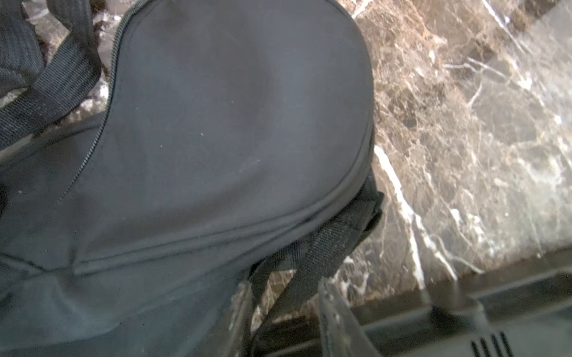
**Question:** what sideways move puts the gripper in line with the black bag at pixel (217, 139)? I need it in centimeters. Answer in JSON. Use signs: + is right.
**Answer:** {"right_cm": -4}

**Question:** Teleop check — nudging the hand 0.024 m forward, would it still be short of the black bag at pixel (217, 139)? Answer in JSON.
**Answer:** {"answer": true}

